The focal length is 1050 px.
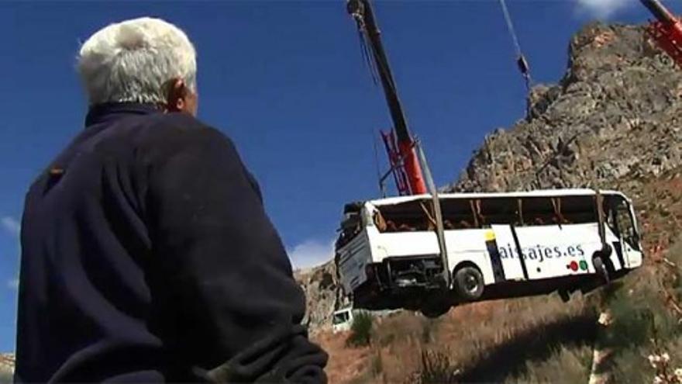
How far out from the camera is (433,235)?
58.9 feet

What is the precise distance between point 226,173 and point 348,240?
16110 mm

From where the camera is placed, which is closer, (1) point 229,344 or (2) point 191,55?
(1) point 229,344

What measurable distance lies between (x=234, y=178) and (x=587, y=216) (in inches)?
716

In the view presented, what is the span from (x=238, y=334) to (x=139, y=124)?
56cm

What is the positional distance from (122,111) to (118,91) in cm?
5

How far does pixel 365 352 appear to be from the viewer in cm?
2369

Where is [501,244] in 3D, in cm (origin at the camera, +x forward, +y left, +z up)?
(1841, -280, -92)

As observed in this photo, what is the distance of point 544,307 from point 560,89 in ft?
134

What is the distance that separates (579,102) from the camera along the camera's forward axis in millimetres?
53500

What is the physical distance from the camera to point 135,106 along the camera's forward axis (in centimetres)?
252

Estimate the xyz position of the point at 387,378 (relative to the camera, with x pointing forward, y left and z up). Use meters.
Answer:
(19.42, -0.85, -3.45)

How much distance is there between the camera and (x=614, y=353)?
46.5ft

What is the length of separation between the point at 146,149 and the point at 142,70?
274mm

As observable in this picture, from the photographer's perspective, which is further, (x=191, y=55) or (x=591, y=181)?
(x=591, y=181)

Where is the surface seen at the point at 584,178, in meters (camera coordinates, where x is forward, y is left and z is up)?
(44.22, -10.26, 0.55)

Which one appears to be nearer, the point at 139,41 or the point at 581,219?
the point at 139,41

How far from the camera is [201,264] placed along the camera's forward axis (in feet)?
7.16

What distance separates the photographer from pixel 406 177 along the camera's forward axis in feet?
79.3

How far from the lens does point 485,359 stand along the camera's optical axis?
17984 millimetres

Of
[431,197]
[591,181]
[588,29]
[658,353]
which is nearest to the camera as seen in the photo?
[658,353]

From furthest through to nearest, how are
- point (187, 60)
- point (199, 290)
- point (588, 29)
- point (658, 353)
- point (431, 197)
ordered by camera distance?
point (588, 29)
point (431, 197)
point (658, 353)
point (187, 60)
point (199, 290)

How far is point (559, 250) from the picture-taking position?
19125 mm
